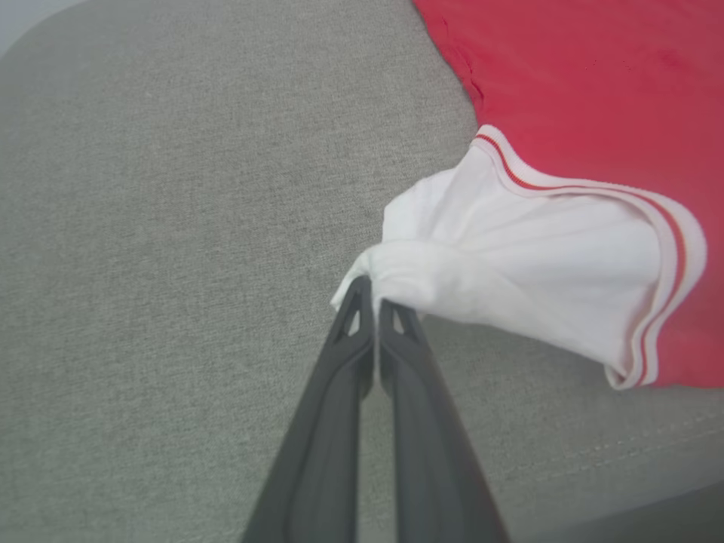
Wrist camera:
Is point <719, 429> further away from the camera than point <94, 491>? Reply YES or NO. NO.
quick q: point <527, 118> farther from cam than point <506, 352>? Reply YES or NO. YES.
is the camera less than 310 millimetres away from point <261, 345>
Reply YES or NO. YES.
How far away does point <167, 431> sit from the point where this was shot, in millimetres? 162 millimetres.
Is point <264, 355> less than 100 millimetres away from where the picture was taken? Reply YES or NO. NO.
